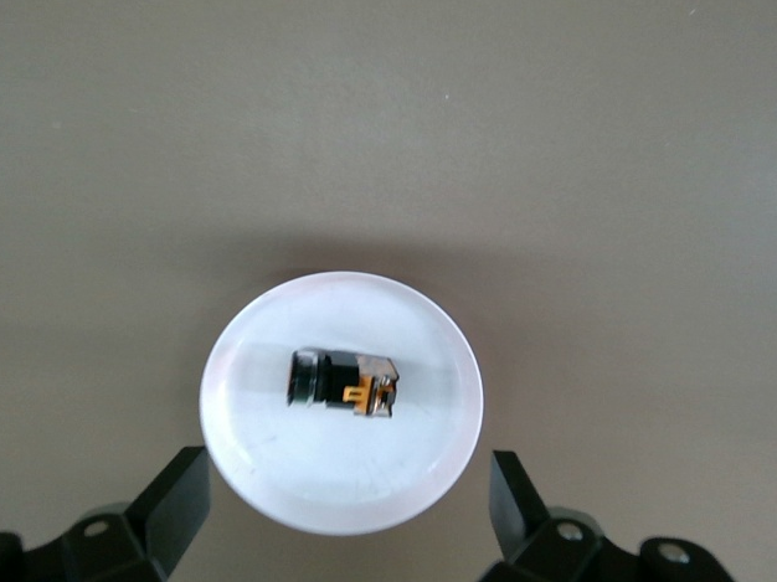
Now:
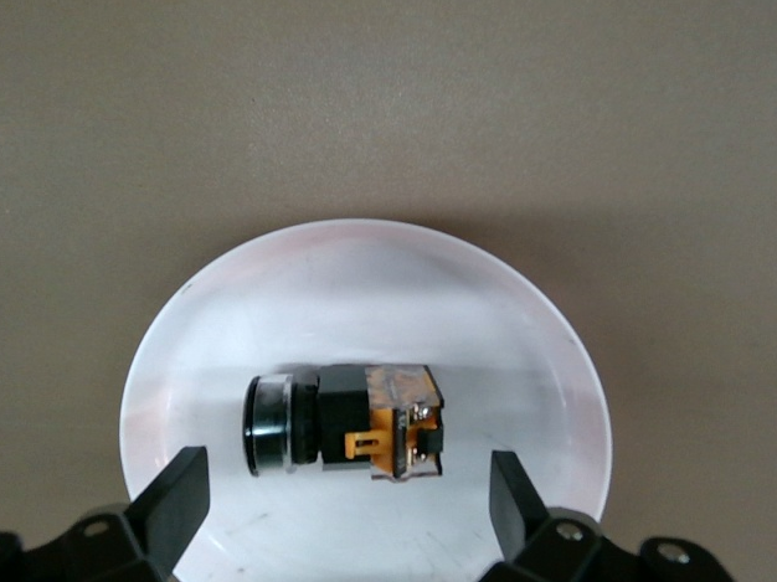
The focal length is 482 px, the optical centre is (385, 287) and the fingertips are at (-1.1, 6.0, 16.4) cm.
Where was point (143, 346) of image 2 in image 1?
[230, 324]
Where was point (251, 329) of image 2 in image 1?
[289, 323]
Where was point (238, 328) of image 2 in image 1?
[282, 321]
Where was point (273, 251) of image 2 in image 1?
[313, 282]
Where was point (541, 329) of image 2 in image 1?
[455, 347]
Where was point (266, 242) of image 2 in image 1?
[311, 278]
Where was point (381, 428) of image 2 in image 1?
[364, 386]
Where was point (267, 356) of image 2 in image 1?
[295, 340]
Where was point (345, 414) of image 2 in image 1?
[346, 377]
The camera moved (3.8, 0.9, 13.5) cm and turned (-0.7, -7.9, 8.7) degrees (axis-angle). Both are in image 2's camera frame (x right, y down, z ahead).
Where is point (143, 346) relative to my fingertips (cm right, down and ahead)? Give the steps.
Match in image 1: (230, 324)
Lens distortion: small
With the camera's turn undone = (230, 324) rotated by (0.7, 7.9, -8.7) degrees = (307, 334)
Shift in x = 307 - 143 = 164 px
Pixels from centre = 307 - 385 = -78 px
Depth = (focal length · move right - pixels from centre · move ahead) / shift = (482 · 3.8 - (-78) · 13.5) / 164 = (1831.6 - (-1053)) / 164 = 2884.6 / 164 = 17.6 cm
Right of the camera = (x - centre x) · depth / focal length = (143 - 385) · 17.6 / 482 = -8.8 cm
Down from the camera = (y - centre y) · depth / focal length = (346 - 287) · 17.6 / 482 = 2.2 cm
From the fingertips = (right, down, depth) - fingertips = (-8.8, 2.2, 17.6) - (-1.1, 6.0, 16.4) = (-7.7, -3.8, 1.2) cm
Between the fingers? no
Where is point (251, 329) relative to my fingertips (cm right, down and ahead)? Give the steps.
Match in image 1: (289, 323)
Lens distortion: small
With the camera's turn undone = (289, 323) rotated by (0.7, 7.9, -8.7) degrees = (362, 325)
Shift in x = 362 - 251 = 111 px
Pixels from centre = 362 - 385 = -23 px
Depth = (focal length · move right - pixels from centre · move ahead) / shift = (482 · 3.8 - (-23) · 13.5) / 111 = (1831.6 - (-310.5)) / 111 = 2142.1 / 111 = 19.3 cm
Right of the camera = (x - centre x) · depth / focal length = (251 - 385) · 19.3 / 482 = -5.4 cm
Down from the camera = (y - centre y) · depth / focal length = (329 - 287) · 19.3 / 482 = 1.7 cm
From the fingertips = (right, down, depth) - fingertips = (-5.4, 1.7, 19.3) - (-1.1, 6.0, 16.4) = (-4.3, -4.3, 2.9) cm
Between the fingers? no
